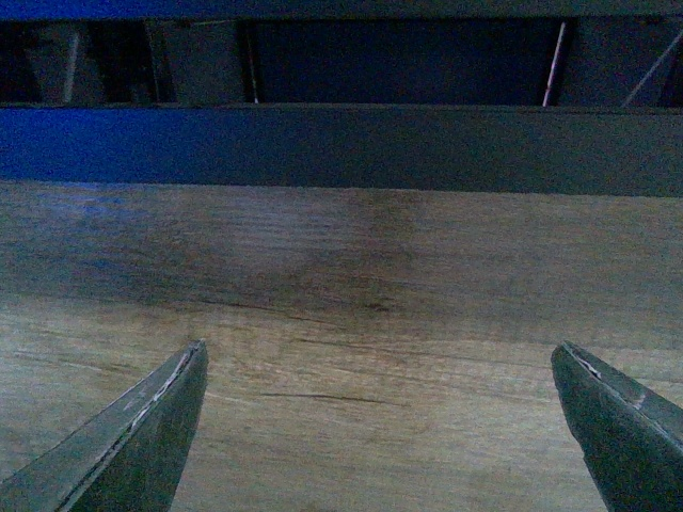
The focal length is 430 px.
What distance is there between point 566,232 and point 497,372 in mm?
80

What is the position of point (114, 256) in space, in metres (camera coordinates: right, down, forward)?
(-0.115, -0.002, 0.214)

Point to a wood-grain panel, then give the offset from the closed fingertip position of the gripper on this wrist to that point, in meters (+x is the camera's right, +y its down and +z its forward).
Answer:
(343, 299), offset (-0.007, -0.004, 0.109)

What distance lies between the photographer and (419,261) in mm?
197

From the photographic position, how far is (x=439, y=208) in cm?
18.6

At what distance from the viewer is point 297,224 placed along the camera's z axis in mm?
196

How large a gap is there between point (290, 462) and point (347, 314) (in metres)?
0.115

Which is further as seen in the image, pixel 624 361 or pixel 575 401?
pixel 624 361

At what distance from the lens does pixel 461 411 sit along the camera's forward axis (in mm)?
231

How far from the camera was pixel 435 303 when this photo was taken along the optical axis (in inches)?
8.08

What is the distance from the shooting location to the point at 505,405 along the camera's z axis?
0.744 ft

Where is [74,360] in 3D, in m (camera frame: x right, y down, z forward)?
(-0.154, 0.057, 0.243)

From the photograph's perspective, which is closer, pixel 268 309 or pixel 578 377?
pixel 578 377

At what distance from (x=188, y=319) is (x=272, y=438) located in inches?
3.57

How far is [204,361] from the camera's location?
102 millimetres

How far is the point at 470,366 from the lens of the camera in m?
0.218

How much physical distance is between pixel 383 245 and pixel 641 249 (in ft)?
0.371
